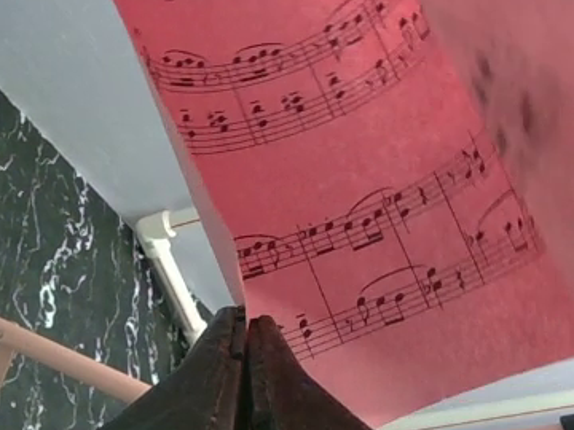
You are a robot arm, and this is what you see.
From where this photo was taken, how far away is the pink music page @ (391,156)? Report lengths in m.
I'd say 0.153 m.
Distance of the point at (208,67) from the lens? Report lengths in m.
It's roughly 0.155 m from the lens.
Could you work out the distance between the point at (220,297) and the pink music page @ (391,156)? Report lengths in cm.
Estimated: 90.9 cm.
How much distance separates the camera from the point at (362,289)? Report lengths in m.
I'd say 0.153 m.
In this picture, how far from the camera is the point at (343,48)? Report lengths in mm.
Depth: 154 mm.
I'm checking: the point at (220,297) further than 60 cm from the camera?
Yes.
